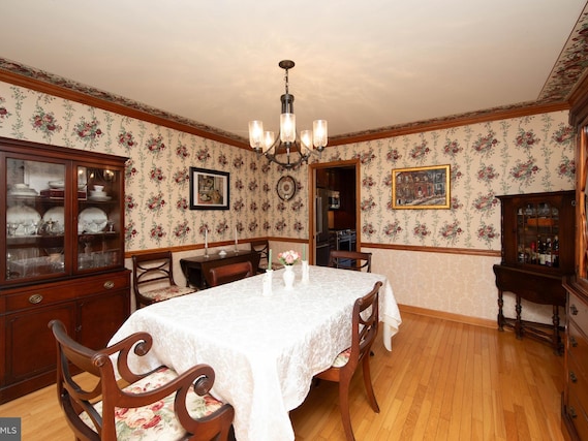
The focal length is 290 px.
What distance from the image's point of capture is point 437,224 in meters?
3.69

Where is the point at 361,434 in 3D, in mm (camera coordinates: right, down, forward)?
(391, 1263, 1742)

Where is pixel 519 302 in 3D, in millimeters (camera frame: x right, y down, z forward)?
(2308, 840, 3119)

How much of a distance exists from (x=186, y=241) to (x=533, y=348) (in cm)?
381

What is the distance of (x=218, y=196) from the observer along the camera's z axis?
4.03 m

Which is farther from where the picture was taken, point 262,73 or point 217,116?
point 217,116

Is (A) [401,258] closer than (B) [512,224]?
No

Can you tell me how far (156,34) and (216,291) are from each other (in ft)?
5.50

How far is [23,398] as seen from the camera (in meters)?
1.96

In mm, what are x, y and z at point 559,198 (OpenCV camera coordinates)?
(2389, -197, 2756)

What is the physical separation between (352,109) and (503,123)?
1.68m

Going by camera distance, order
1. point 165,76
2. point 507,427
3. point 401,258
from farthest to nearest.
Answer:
point 401,258
point 165,76
point 507,427

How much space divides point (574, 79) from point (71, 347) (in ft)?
12.5

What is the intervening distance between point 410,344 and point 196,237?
2.74m

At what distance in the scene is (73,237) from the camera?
2.27 meters

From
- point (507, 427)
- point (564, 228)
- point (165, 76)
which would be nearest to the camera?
point (507, 427)

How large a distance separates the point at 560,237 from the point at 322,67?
8.52 feet

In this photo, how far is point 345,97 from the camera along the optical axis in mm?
2795

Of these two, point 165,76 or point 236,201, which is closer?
point 165,76

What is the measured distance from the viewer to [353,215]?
22.7 feet

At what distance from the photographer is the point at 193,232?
12.1ft

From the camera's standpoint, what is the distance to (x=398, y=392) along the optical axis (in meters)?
2.15

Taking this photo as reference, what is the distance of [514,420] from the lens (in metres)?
1.89
